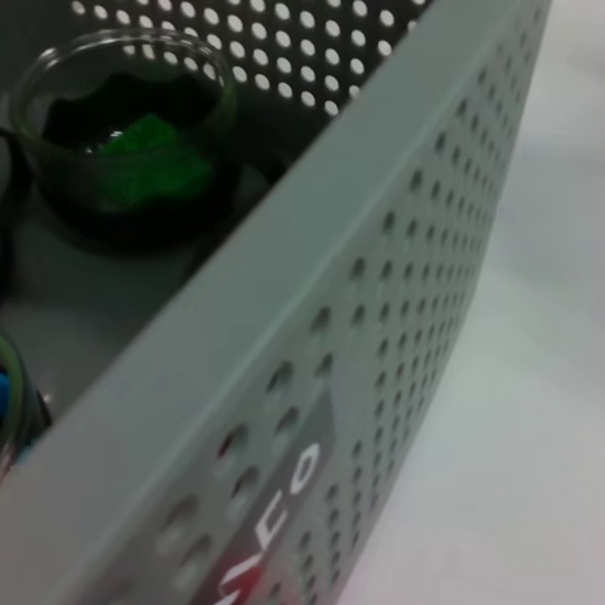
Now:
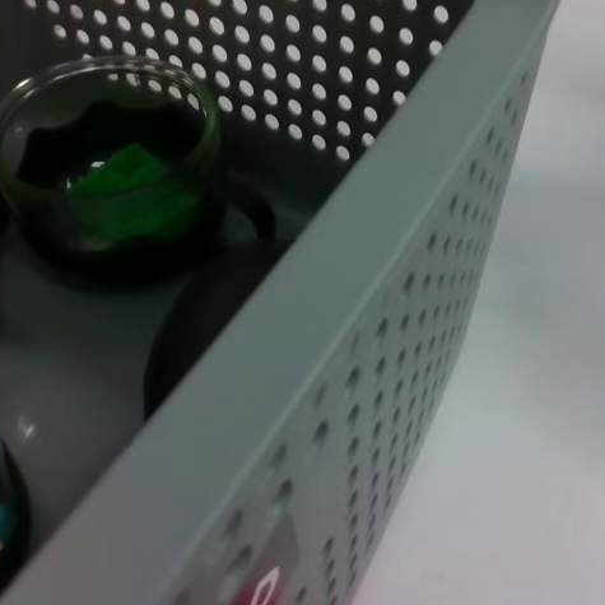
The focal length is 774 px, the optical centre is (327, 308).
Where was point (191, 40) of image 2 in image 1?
[207, 11]
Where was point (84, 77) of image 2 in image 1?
[103, 48]
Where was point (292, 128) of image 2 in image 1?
[305, 95]
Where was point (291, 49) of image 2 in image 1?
[304, 15]
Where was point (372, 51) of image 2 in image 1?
[384, 13]
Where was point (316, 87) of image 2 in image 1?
[329, 52]
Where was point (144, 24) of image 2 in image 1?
out of view
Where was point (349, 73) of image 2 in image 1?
[362, 36]
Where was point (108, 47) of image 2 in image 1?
[125, 22]
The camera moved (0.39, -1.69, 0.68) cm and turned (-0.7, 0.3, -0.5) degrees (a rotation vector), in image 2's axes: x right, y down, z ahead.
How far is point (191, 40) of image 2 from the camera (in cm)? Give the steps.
Match in image 1: (207, 11)
Lens distortion: small
Corrected for the turn = (207, 11) rotated by (0.7, -0.3, 0.5) degrees = (205, -1)
Shift in y = -1 - 40 = -41 px
Pixels from centre = -1 - 308 = -309 px
Depth = (focal length * move down - pixels from centre * move ahead) / shift = (774 * (-1.69) - (-309) * 0.68) / (-41) = (-1308.06 - (-210.12)) / (-41) = -1097.94 / (-41) = 26.8 cm
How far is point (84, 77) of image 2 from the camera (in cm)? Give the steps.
Match in image 1: (103, 48)
Lens distortion: small
Corrected for the turn = (103, 48) rotated by (0.7, -0.3, 0.5) degrees = (100, 35)
Shift in y = 35 - 77 = -42 px
Pixels from centre = 35 - 308 = -273 px
Depth = (focal length * move down - pixels from centre * move ahead) / shift = (774 * (-1.69) - (-273) * 0.68) / (-42) = (-1308.06 - (-185.64)) / (-42) = -1122.42 / (-42) = 26.7 cm
